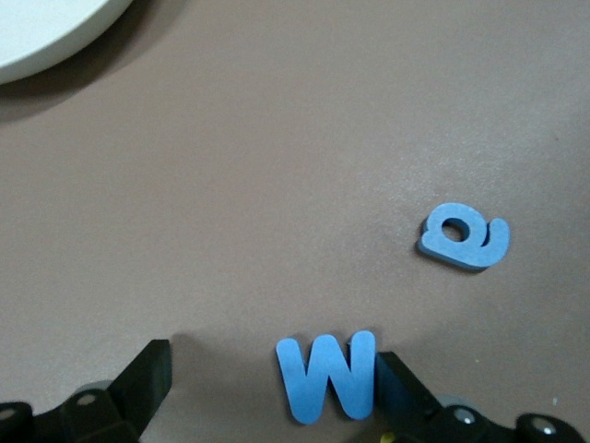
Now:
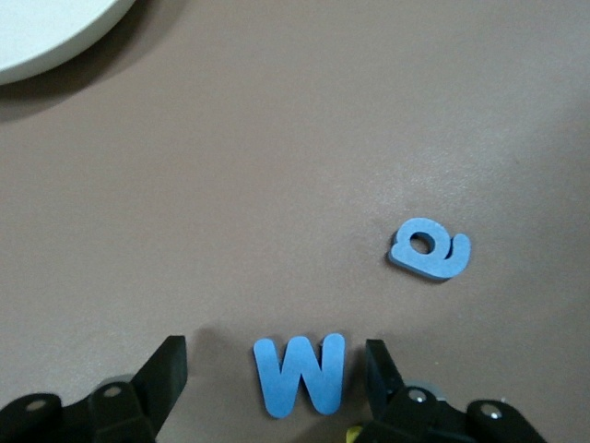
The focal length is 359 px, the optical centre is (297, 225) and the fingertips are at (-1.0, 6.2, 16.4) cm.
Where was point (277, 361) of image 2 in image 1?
[303, 363]
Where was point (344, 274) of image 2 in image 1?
[370, 267]
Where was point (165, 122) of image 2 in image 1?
[174, 113]
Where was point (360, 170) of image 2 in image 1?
[384, 154]
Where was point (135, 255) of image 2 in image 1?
[148, 253]
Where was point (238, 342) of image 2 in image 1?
[259, 343]
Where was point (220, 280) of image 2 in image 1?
[238, 277]
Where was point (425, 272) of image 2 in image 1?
[460, 262]
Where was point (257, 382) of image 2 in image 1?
[281, 386]
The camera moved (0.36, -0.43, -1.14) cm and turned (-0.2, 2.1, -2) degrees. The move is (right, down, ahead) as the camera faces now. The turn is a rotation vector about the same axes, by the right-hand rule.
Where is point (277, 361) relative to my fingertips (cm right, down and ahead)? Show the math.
In image 1: (303, 363)
Lens distortion: small
Corrected for the turn = (303, 363) rotated by (0.2, -2.1, 2) degrees = (285, 362)
Shift in x = 285 - 277 = 8 px, too small to triangulate
Depth by eye ~ 15.1 cm
Right of the camera = (x - centre x) * depth / focal length = (277 - 297) * 15.1 / 359 = -0.8 cm
Down from the camera = (y - centre y) * depth / focal length = (361 - 225) * 15.1 / 359 = 5.7 cm
From the fingertips = (right, down, depth) - fingertips = (-0.8, 5.7, 15.1) - (-1.0, 6.2, 16.4) = (0.2, -0.5, -1.3) cm
Would closing now pinch that exact spot? yes
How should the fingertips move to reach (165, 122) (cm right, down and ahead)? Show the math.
In image 1: (174, 113)
Lens distortion: small
Corrected for the turn = (174, 113) rotated by (0.2, -2.1, 2) degrees = (163, 106)
Shift in y = 106 - 122 = -16 px
Pixels from centre = 106 - 225 = -119 px
Depth = (focal length * move down - pixels from centre * move ahead) / shift = (359 * (-0.43) - (-119) * (-1.14)) / (-16) = (-154.37 - 135.66) / (-16) = -290.03 / (-16) = 18.1 cm
Right of the camera = (x - centre x) * depth / focal length = (165 - 297) * 18.1 / 359 = -6.7 cm
Down from the camera = (y - centre y) * depth / focal length = (122 - 225) * 18.1 / 359 = -5.2 cm
From the fingertips = (right, down, depth) - fingertips = (-6.7, -5.2, 18.1) - (-1.0, 6.2, 16.4) = (-5.7, -11.4, 1.7) cm
Would closing now pinch that exact spot? no
